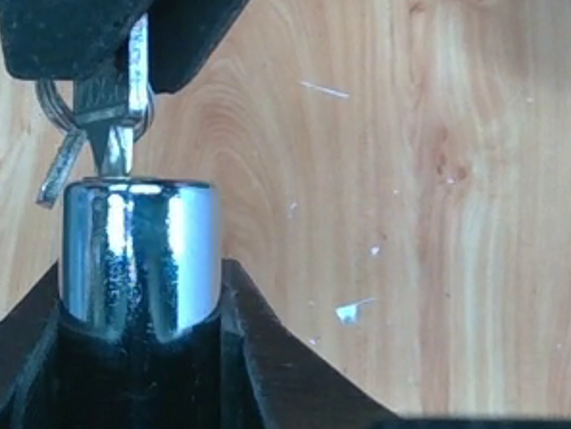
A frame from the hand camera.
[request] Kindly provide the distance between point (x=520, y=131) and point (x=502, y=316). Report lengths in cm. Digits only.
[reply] 8.6
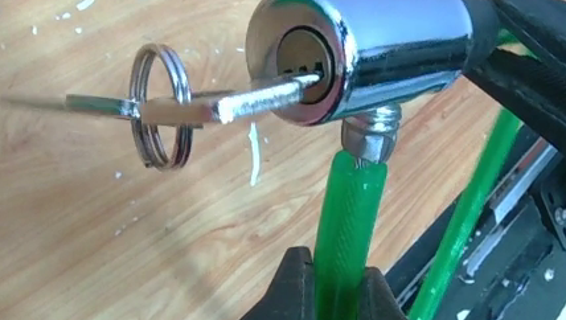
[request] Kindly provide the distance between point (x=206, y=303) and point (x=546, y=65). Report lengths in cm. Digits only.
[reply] 21.1
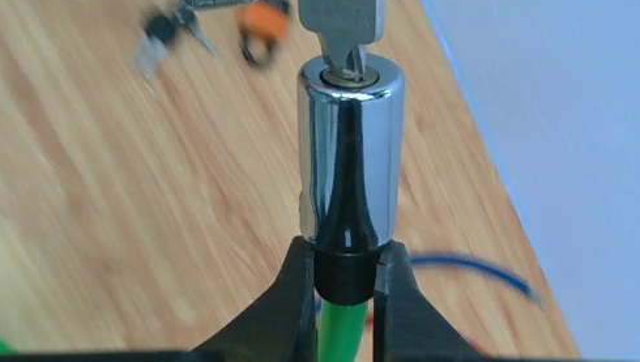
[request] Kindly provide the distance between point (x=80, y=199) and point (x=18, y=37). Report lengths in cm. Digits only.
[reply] 12.4
